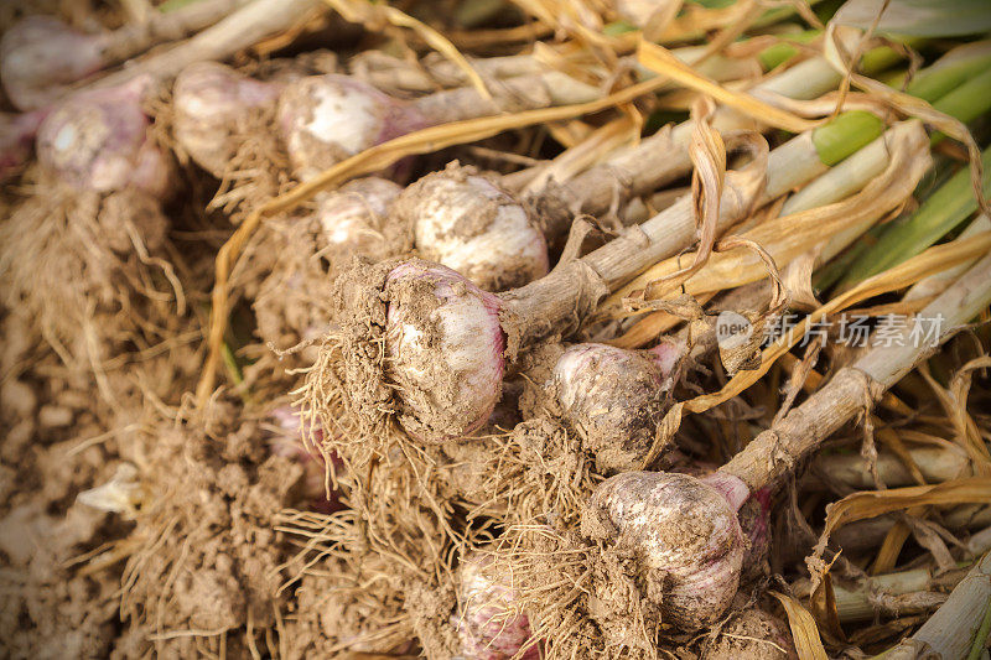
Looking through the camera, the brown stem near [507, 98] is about 35.7 cm away.
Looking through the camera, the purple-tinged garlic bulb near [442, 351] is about 24.4 cm away.
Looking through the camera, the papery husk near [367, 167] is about 32.6 cm away.
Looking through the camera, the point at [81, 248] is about 33.3 cm away.
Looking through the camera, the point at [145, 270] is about 34.5 cm away.
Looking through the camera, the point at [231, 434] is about 30.3 cm away.
